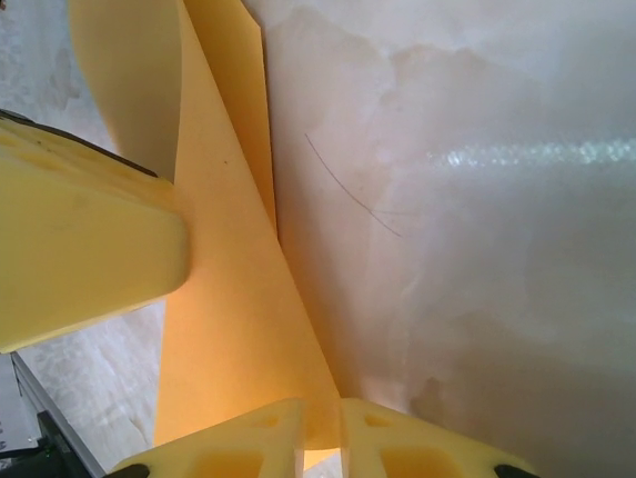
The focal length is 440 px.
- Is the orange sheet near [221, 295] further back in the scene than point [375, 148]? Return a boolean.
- true
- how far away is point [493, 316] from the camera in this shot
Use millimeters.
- 77 millimeters
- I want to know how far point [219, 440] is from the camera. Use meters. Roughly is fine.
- 0.07 meters
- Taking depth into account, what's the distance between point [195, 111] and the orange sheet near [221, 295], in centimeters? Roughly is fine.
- 5 centimeters
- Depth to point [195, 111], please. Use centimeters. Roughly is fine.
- 12 centimeters
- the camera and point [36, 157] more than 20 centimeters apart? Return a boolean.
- false
